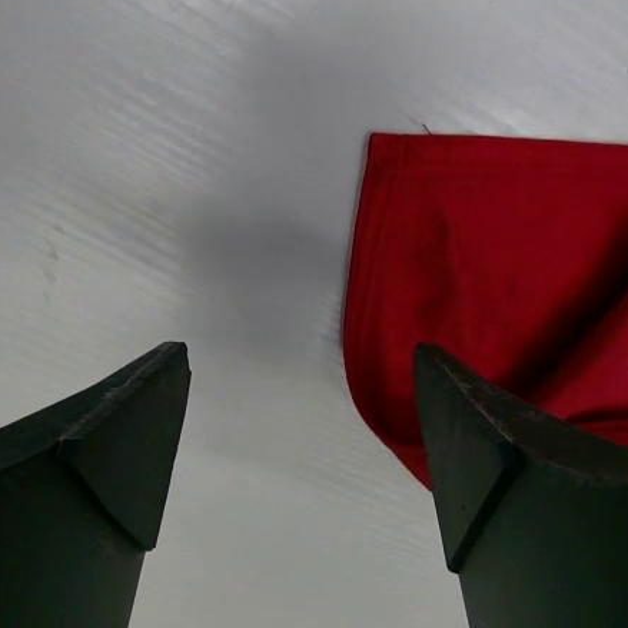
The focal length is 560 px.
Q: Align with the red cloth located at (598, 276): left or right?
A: right
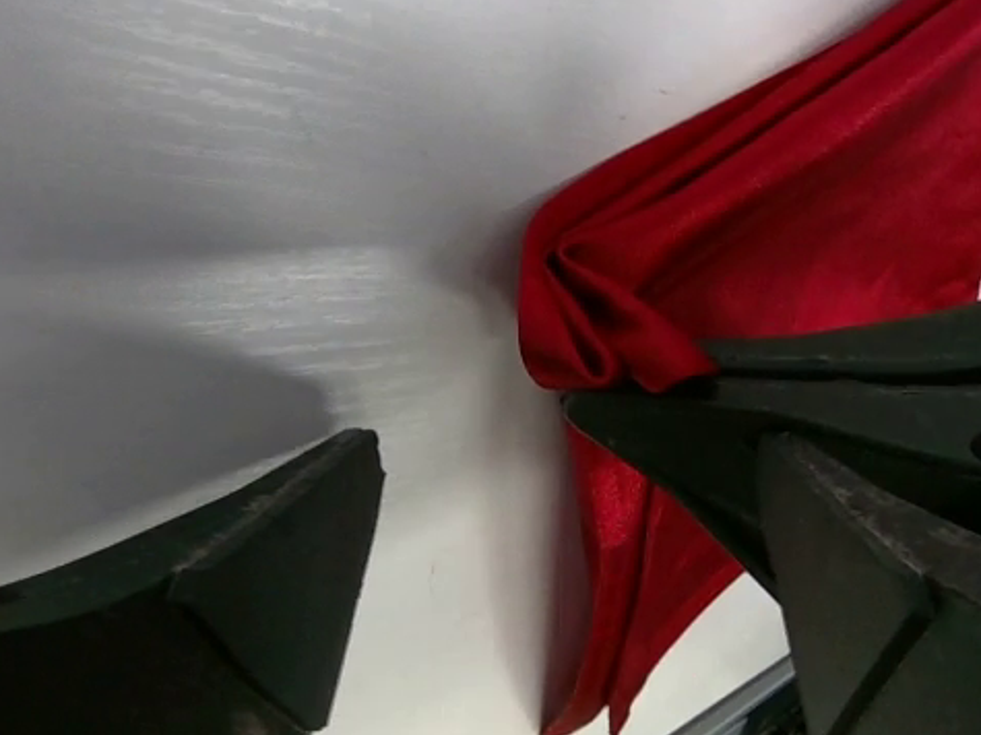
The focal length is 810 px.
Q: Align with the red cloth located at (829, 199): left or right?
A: right
